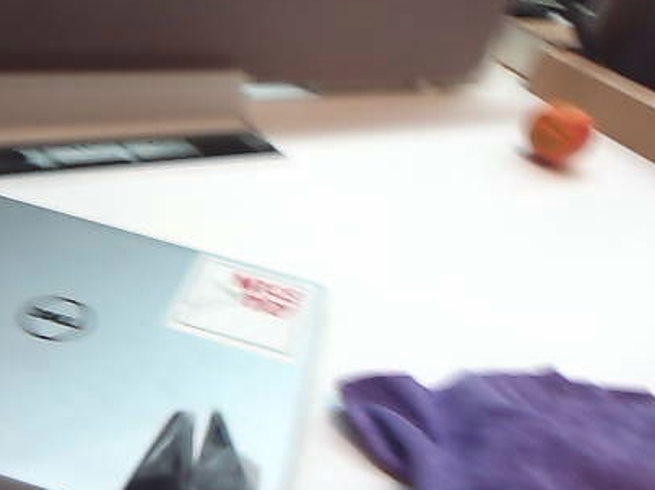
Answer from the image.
Input: From the jaws, how far left or right is the round logo located at 56,318 (cm)?
Output: left 12.9 cm
Input: From the tips of the fingers, how far forward along the approach axis is the round logo located at 56,318 (cm)?
Output: roughly 28.9 cm
